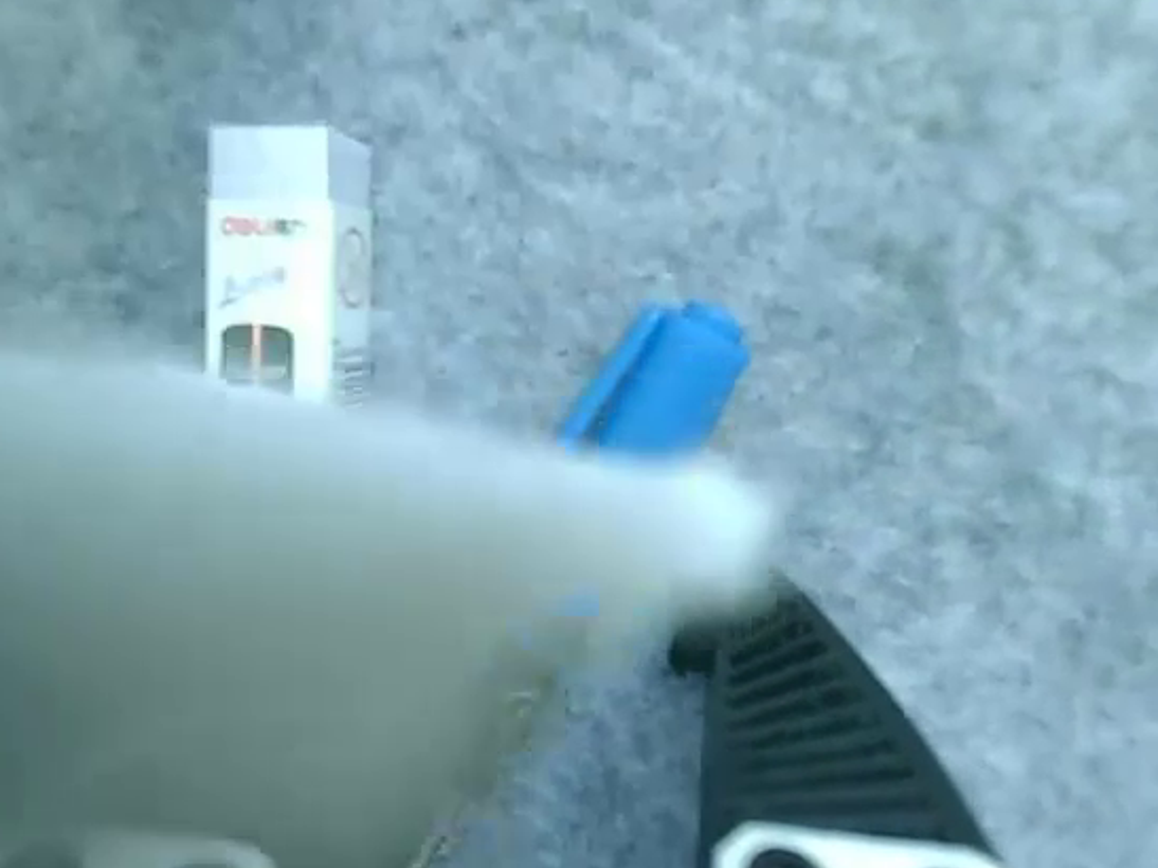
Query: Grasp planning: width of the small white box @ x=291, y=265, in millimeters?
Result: around 20mm
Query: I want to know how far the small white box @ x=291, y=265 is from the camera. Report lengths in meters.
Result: around 0.11m
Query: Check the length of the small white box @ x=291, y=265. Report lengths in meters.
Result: around 0.03m
